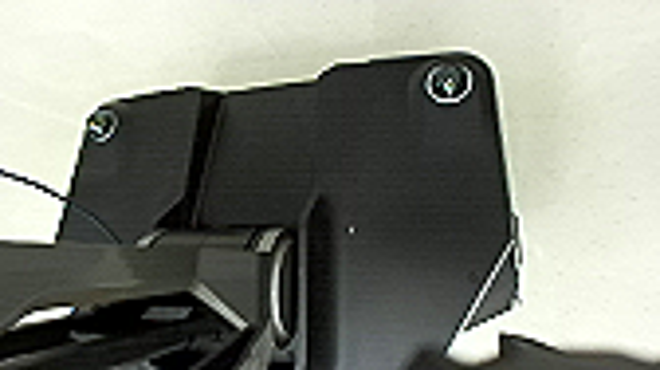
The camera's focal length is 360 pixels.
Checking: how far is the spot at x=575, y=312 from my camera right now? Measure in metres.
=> 0.592m, roughly.
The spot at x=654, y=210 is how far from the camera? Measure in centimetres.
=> 59.4cm.
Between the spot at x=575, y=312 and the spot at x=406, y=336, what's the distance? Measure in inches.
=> About 15.8in, straight-line.
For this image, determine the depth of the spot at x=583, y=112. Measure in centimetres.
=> 65.1cm from the camera.
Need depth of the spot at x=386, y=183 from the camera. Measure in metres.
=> I'd say 0.424m.
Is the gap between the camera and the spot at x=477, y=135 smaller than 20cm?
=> No
